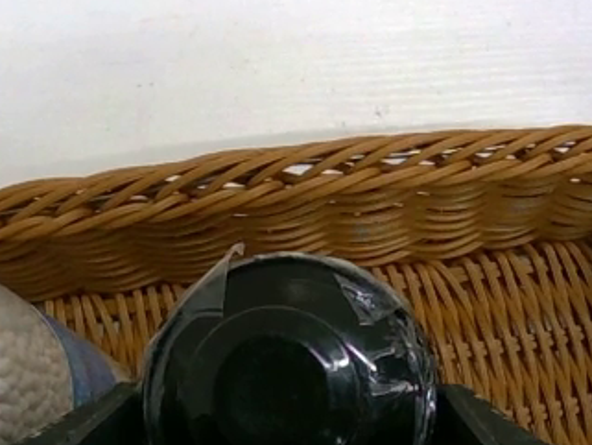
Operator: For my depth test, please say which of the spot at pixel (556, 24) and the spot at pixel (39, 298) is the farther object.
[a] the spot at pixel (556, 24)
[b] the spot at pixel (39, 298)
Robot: [a]
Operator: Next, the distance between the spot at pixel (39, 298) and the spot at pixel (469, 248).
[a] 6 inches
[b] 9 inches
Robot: [a]
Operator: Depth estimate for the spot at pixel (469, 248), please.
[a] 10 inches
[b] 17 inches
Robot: [a]
